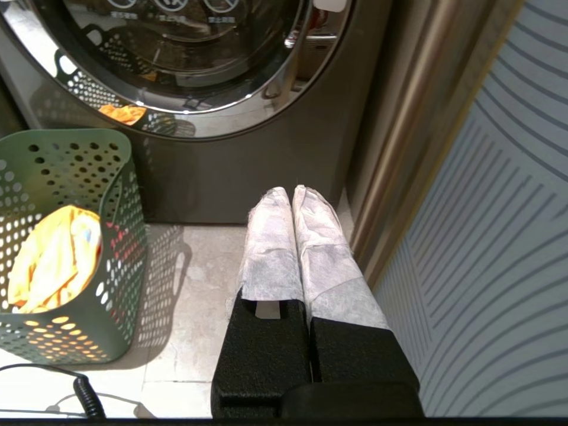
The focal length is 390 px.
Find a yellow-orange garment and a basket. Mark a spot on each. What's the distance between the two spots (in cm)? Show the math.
Yellow-orange garment: at (57, 259), depth ≈ 72.1 cm
Basket: at (48, 169), depth ≈ 76.7 cm
Difference in the image plane ≈ 17.9 cm
Depth difference = 76.7 - 72.1 = 4.6 cm
Straight-line distance = √(difference in the image plane² + depth difference²) = √(17.9² + 4.6²) = 18.5 cm
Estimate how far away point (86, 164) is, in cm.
76.5
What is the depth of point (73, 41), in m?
0.592
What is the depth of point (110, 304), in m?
0.593
